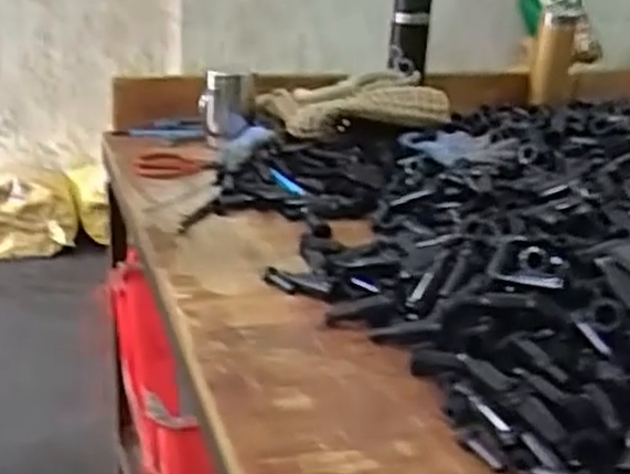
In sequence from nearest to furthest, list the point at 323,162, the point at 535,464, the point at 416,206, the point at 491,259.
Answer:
the point at 535,464
the point at 491,259
the point at 416,206
the point at 323,162

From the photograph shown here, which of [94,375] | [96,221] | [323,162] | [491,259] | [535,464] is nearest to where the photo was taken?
[535,464]

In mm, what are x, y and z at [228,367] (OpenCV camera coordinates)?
(-71, 107, 673)

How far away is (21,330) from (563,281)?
171.2 cm

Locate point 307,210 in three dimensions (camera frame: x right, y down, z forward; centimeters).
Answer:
(-1.0, -3.1, 98.0)

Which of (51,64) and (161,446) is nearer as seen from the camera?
(161,446)

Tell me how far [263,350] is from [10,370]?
1.478m

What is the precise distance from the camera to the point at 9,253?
2.326 meters

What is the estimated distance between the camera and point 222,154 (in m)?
1.152

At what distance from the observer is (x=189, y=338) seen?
0.709 meters

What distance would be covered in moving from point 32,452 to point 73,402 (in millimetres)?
207

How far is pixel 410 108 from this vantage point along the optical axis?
1.127 m

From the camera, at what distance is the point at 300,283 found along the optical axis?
80.4 centimetres

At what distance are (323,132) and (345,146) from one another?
3.7cm

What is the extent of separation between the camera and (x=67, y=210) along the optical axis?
2.406 m

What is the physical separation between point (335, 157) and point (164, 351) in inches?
15.94

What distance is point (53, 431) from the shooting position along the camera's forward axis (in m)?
1.706

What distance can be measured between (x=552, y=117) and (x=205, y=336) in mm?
610

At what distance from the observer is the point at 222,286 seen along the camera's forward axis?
0.806m

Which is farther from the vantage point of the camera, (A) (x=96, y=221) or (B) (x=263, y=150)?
(A) (x=96, y=221)

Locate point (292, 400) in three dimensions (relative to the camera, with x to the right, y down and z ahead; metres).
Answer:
(-0.018, 0.126, 0.641)

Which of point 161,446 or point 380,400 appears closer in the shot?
point 380,400

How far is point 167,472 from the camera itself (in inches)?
43.66
